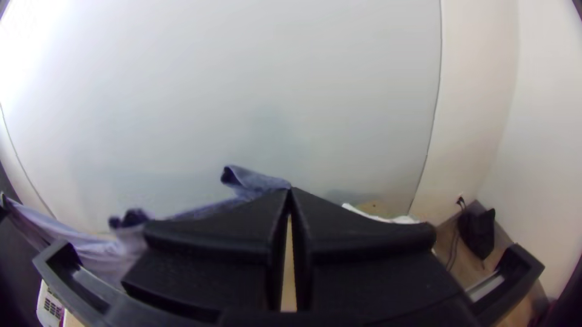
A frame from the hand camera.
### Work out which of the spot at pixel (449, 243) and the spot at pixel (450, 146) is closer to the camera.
spot at pixel (450, 146)

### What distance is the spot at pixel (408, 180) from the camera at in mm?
746

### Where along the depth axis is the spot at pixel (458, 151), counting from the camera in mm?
746

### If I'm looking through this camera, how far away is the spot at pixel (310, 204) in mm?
70

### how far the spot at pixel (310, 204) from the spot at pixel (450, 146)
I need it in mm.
932

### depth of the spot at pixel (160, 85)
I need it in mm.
395

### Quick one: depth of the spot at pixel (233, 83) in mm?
437

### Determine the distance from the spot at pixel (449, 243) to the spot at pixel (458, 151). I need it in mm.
1058

